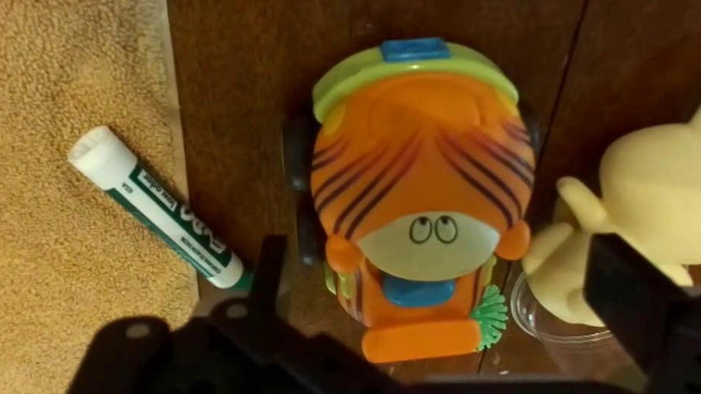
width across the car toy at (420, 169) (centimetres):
7
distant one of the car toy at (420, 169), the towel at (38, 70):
towel
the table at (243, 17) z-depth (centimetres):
19
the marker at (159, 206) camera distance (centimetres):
22
